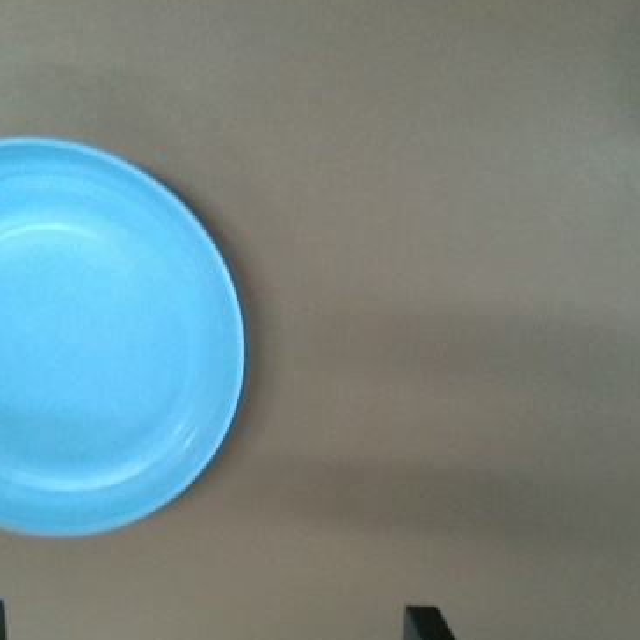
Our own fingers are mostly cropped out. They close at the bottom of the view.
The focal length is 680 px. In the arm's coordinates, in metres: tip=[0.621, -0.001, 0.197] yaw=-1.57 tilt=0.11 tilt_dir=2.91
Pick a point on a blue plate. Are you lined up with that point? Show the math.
Blue plate: pixel (43, 327)
Where the gripper would land: (240, 407)
Offset right in the picture ~ -0.100 m
Offset up in the picture ~ 0.041 m
Picture right, in the arm's axes = (cos(yaw), sin(yaw)) = (cos(-1.57), sin(-1.57)) = (0.001, -1.000)
Picture up, in the arm's axes = (-sin(yaw), cos(yaw)) = (1.000, 0.001)
Move = offset right * picture right + offset up * picture up = -0.100 * (0.001, -1.000) + 0.041 * (1.000, 0.001) = (0.041, 0.100) m
Goal = tip + move = (0.621, -0.001) + (0.041, 0.100) = (0.662, 0.099) m
Length of the move = sqrt(0.041**2 + 0.100**2) = 0.108 m
Lined up (within 0.02 m)? 0.108 >= 0.02, so no
